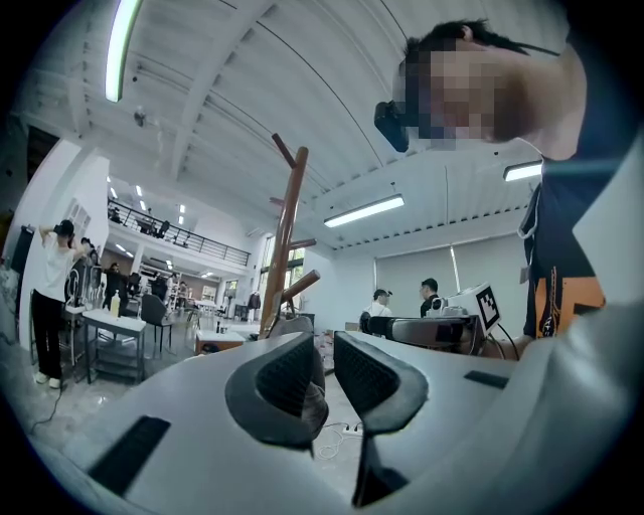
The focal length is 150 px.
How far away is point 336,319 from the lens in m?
3.594

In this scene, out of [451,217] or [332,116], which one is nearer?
[332,116]

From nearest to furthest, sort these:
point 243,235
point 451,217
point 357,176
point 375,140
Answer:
1. point 375,140
2. point 357,176
3. point 451,217
4. point 243,235

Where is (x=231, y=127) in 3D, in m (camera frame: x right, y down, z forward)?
(-0.948, -1.363, 1.160)

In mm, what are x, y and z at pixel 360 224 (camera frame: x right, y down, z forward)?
(754, -635, 2909)

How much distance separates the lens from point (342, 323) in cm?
347.9

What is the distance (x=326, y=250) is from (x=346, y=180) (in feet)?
7.408

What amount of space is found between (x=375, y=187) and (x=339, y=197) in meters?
0.538

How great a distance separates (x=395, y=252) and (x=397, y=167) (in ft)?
6.634

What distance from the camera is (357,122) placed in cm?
113.3

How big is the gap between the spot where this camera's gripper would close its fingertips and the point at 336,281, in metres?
3.800

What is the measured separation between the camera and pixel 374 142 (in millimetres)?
1316

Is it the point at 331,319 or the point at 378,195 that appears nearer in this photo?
the point at 378,195

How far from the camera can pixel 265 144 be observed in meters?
1.405

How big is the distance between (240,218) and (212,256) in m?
3.159

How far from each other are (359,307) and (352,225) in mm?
1840

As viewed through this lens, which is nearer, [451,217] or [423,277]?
[451,217]

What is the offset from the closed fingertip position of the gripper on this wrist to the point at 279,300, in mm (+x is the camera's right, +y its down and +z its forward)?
(-80, 20, 135)

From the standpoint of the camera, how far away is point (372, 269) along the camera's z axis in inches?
133.33

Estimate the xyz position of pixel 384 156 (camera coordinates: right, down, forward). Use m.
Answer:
(0.706, -1.141, 1.467)

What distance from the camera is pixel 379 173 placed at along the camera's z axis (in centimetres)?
167.1

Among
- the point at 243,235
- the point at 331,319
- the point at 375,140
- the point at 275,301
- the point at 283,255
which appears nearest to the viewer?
the point at 275,301

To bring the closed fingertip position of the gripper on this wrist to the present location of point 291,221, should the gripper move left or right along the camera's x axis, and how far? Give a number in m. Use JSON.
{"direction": "left", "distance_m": 0.073}

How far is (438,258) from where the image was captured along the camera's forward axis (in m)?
2.708

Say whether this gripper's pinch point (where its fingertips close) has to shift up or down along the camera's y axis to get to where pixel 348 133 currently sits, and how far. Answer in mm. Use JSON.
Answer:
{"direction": "up", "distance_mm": 1292}

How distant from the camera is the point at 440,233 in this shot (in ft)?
8.665

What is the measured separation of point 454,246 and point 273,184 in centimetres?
357.0
